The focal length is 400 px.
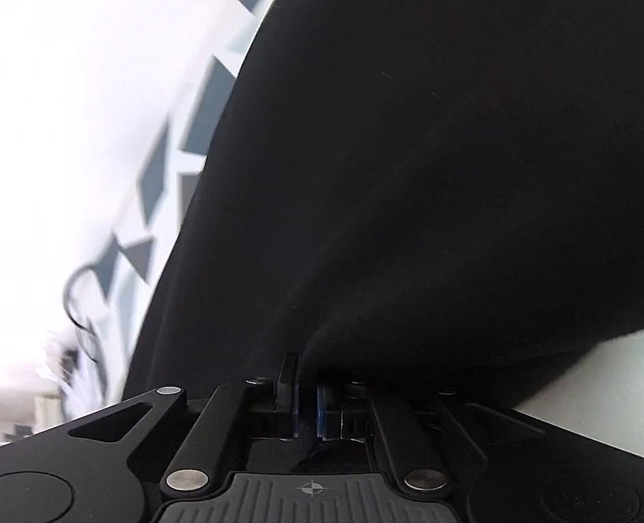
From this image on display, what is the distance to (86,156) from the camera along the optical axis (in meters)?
0.449

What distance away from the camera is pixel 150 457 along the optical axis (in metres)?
0.065

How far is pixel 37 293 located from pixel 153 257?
0.338 meters

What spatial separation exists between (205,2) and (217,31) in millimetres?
39

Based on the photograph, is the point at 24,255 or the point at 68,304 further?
the point at 68,304

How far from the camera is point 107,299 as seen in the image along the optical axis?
0.533 meters

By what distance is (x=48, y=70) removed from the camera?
34.7cm

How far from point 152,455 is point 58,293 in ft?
2.152

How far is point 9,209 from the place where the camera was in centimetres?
43.7

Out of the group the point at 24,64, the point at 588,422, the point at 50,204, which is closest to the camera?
the point at 588,422

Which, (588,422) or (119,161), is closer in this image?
(588,422)

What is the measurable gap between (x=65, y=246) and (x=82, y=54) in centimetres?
29.5

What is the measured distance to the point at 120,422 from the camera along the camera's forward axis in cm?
7.4

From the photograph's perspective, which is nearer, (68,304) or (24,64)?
(24,64)

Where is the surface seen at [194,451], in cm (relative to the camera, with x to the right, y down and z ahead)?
(-2.2, 3.3, 6.3)

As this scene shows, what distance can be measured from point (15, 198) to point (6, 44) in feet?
0.721

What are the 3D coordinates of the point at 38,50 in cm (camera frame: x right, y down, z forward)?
(-31.5, -23.9, 32.3)

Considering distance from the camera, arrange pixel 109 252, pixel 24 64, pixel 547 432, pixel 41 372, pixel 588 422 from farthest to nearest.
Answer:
pixel 41 372 → pixel 109 252 → pixel 24 64 → pixel 588 422 → pixel 547 432

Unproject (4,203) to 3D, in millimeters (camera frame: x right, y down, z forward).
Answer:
(-435, -82, 426)

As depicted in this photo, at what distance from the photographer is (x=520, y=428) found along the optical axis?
0.070 m

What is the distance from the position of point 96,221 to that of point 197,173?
27.2 centimetres

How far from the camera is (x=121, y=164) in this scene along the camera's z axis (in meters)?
0.481

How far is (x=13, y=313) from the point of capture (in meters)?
0.556
